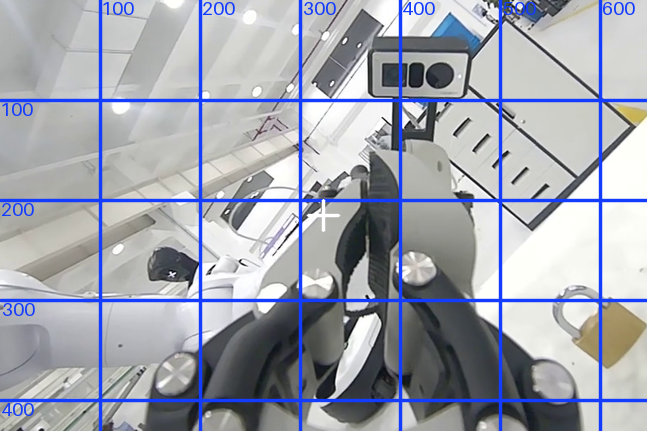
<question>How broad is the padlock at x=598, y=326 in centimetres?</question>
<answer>~4.4cm</answer>
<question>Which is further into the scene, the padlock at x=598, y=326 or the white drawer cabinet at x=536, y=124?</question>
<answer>the white drawer cabinet</answer>
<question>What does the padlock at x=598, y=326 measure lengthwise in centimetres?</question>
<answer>~6.5cm</answer>
